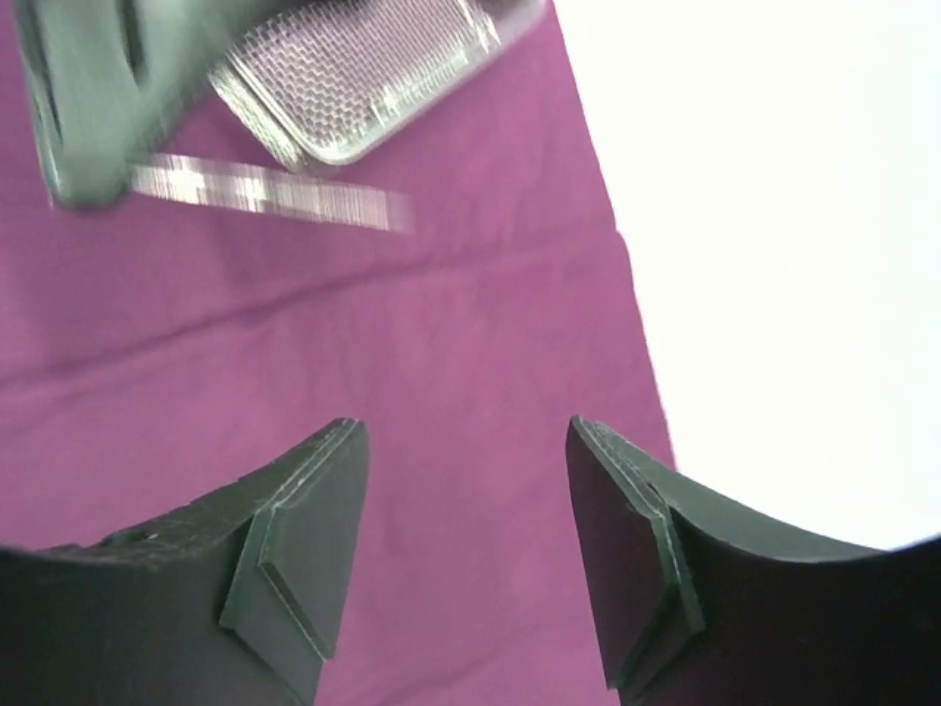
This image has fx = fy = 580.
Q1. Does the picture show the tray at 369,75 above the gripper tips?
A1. Yes.

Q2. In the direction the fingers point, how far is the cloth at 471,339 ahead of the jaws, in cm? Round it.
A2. 22 centimetres.

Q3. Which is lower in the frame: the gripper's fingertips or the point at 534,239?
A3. The gripper's fingertips.

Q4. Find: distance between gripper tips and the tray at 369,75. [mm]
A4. 366 millimetres.

